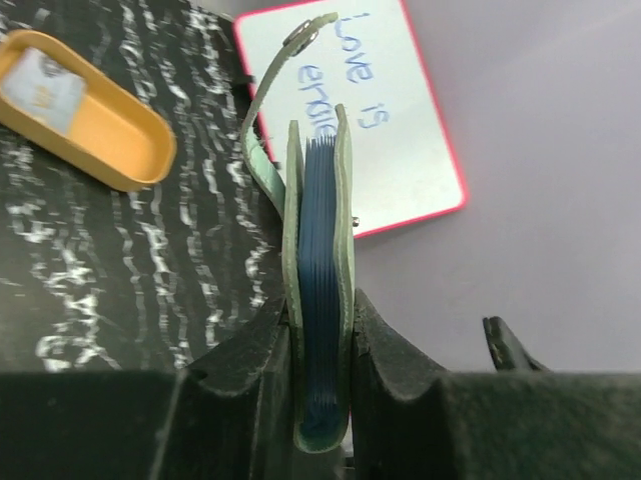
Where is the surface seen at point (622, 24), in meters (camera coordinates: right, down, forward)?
(0.429, -0.307, 0.601)

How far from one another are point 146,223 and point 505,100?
57.7 centimetres

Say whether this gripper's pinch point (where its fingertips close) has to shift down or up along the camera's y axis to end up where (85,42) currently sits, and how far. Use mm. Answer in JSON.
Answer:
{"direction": "up", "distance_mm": 260}

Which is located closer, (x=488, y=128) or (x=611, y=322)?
(x=611, y=322)

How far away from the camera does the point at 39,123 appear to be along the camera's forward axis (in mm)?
421

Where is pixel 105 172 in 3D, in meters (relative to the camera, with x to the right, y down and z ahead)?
(-0.233, -0.073, 0.474)

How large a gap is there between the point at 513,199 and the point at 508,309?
7.03 inches

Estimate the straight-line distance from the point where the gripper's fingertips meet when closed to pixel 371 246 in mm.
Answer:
706

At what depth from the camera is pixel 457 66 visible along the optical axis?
2.444ft

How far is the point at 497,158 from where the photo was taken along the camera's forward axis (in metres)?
0.703

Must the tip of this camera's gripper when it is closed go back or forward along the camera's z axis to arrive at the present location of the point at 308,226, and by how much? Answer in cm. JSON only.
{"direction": "back", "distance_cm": 3.7}

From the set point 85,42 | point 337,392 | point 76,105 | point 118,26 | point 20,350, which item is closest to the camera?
point 337,392

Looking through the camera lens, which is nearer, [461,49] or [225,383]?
[225,383]

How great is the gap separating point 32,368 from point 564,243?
68.9 cm

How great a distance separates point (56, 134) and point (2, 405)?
1.568 ft

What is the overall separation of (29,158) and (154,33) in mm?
284

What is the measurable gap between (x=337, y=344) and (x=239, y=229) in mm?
556

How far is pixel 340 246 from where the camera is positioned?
107mm

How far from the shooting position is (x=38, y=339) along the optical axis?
0.407 m

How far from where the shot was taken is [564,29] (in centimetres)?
64.6

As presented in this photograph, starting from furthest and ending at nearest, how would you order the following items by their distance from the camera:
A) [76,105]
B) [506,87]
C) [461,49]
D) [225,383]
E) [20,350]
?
[461,49], [506,87], [76,105], [20,350], [225,383]

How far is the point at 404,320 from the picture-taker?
2.659ft

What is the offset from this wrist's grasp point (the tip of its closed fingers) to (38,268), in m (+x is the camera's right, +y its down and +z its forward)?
(-0.275, 0.009, 0.274)

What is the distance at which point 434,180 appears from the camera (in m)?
0.721

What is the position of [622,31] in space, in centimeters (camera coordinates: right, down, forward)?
(42.9, -29.7, 60.0)

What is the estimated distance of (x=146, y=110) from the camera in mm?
527

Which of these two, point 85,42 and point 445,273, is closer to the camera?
point 85,42
